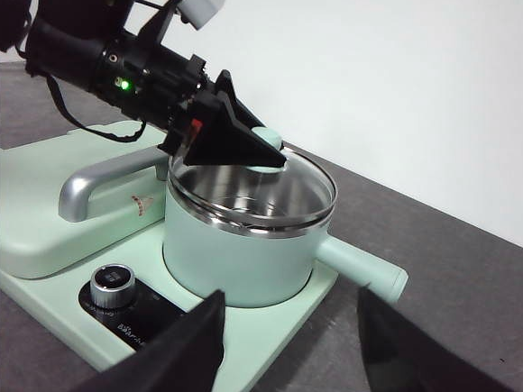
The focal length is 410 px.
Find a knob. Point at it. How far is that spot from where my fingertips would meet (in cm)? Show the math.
Where the fingertips would meet: pixel (293, 302), depth ≈ 12.3 cm
Knob: pixel (114, 278), depth ≈ 32.7 cm
Ahead = object depth − fingertip depth = 32.7 − 12.3 = 20.4 cm
Right of the fingertips ≈ -14.2 cm
Down from the fingertips ≈ 3.0 cm
Distance = √(ahead² + right² + down²) = √(20.4² + (-14.2)² + 3.0²) = 25.0 cm
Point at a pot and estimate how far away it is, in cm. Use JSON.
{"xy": [245, 228], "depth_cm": 31.6}
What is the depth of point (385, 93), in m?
0.707
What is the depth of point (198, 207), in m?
0.321
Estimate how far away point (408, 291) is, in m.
0.519
